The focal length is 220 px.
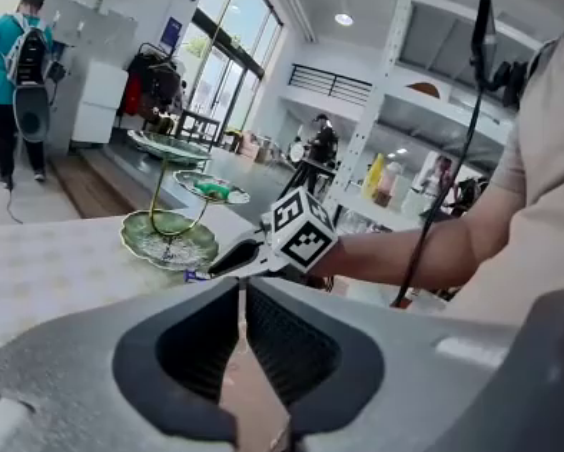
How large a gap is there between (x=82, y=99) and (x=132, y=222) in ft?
8.40

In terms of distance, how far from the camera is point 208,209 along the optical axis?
2.706 feet

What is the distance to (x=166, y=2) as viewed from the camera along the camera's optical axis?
1.85 meters

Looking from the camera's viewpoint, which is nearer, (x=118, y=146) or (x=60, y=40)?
(x=60, y=40)

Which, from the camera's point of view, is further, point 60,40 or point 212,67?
point 212,67

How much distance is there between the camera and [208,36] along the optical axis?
124.51 inches

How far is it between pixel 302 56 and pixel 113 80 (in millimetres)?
6277

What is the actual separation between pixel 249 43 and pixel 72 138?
4.86m

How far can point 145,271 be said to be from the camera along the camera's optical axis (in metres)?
0.42

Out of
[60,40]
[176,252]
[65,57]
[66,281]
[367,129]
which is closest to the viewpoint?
[66,281]

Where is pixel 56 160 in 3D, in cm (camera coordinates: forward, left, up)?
(154.3, 245.4, 57.1)

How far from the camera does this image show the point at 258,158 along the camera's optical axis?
596.6 centimetres

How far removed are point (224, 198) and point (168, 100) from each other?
3.26 meters

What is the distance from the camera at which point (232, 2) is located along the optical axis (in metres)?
3.05

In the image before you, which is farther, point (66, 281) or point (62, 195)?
point (62, 195)

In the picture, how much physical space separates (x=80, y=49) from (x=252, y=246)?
2.92 metres

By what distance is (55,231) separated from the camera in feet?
1.11

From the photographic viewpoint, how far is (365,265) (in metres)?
0.33

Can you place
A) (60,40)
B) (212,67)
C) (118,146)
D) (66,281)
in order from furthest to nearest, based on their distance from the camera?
(212,67) > (118,146) > (60,40) > (66,281)

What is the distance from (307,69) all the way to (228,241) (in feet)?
24.04

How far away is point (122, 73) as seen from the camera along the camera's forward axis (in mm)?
1736

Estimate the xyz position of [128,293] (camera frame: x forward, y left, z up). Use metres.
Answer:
(0.350, 0.278, -0.142)

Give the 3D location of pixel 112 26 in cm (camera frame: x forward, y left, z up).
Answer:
(133.2, 193.8, 223.7)
